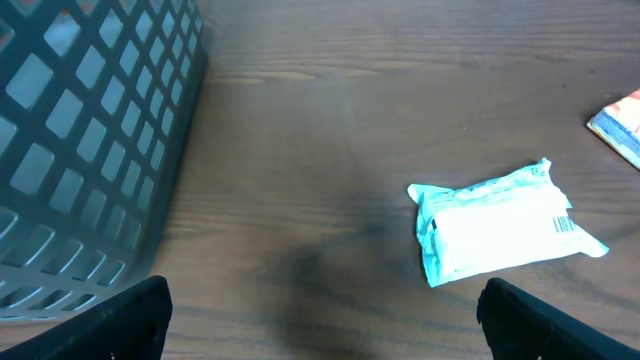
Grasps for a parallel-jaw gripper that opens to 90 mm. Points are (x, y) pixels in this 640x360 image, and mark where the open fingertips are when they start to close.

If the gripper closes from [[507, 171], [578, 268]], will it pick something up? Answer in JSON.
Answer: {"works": true}

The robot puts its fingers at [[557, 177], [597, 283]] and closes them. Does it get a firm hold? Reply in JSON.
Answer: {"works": false, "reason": "slips"}

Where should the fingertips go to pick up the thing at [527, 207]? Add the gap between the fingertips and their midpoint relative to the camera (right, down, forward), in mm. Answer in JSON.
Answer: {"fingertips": [[478, 179], [502, 283]], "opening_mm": 86, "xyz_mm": [131, 37, 255]}

